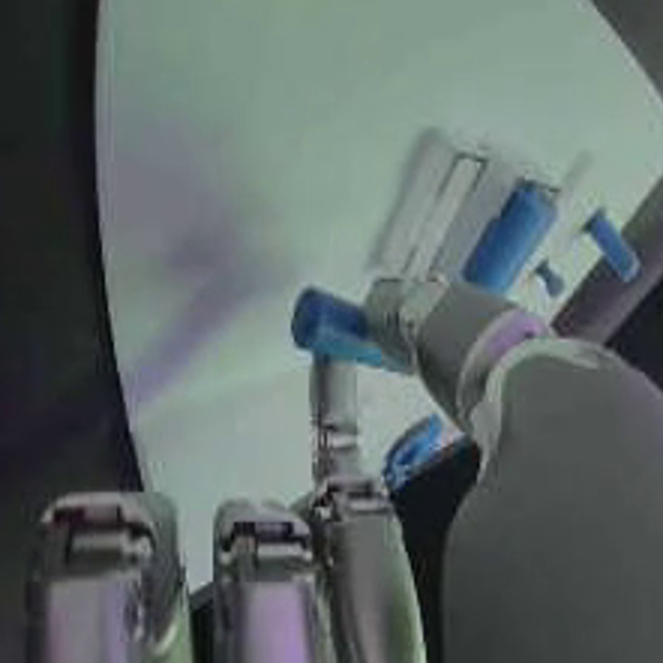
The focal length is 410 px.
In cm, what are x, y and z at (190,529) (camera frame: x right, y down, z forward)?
(-9.2, 9.4, 23.6)

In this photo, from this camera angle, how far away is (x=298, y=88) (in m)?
0.113

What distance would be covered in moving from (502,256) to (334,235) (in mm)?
76

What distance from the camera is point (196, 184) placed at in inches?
4.56

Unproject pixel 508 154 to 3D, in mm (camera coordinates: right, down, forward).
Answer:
(78, -69, 174)

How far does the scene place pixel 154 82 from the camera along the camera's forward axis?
92 millimetres

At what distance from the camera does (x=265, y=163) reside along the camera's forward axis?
0.407 ft

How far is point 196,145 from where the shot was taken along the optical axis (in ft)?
0.356

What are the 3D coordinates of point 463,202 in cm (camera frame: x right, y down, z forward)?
(5.2, -4.4, 16.0)

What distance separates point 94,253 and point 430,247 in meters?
0.127

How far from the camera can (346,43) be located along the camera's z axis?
0.363ft

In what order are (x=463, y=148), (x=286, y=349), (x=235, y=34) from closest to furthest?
(x=235, y=34)
(x=463, y=148)
(x=286, y=349)

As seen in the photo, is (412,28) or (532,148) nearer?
(412,28)

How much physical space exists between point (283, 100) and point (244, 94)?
0.47 inches

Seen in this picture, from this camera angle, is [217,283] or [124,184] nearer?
[124,184]

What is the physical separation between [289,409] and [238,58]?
0.492 feet

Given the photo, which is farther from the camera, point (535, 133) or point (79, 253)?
point (535, 133)

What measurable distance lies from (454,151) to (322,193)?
0.048 m

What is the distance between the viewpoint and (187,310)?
14.2 cm

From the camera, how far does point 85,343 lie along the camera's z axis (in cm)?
12.6

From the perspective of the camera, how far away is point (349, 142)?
13.4cm

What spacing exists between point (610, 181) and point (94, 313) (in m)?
0.294

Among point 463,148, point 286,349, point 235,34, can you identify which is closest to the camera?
point 235,34
